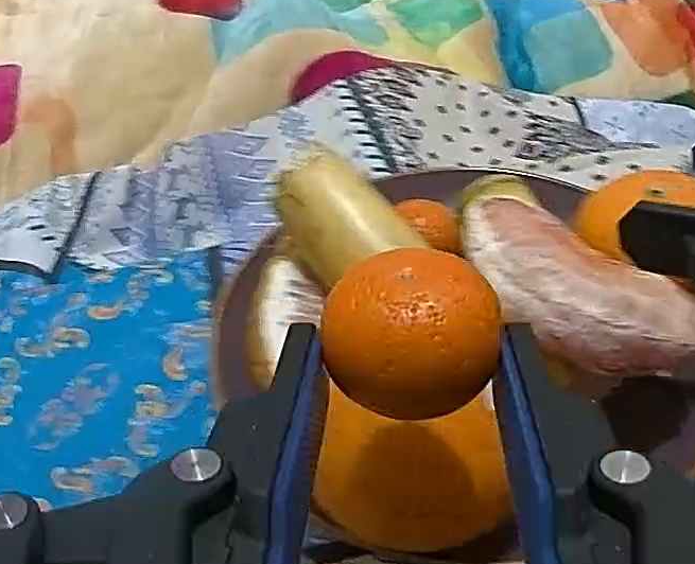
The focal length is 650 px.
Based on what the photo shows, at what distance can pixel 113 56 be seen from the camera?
472 millimetres

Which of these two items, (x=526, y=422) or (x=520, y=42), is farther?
(x=520, y=42)

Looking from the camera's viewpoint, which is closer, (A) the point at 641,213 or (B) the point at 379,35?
(A) the point at 641,213

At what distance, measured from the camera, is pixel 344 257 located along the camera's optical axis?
22.8 centimetres

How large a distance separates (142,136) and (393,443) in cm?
36.6

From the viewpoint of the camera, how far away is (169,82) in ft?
1.555

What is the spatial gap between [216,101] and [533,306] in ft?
1.032

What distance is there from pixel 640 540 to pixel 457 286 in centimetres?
5.8

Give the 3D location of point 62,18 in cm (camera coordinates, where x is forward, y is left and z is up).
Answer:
(50.9, 26.2, 22.3)

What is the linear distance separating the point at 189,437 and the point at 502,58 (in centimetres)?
42.9

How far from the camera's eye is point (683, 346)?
18.0cm

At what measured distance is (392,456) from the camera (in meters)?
0.154

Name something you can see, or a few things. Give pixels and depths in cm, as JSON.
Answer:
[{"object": "brown plate", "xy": [665, 428], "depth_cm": 20.6}]

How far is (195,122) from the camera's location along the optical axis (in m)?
0.438

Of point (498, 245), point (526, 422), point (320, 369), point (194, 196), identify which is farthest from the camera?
point (194, 196)

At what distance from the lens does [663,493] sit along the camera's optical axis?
72 millimetres

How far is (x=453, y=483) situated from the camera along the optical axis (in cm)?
15.3

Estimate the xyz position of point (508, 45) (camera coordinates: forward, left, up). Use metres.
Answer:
(0.531, -0.140, 0.206)
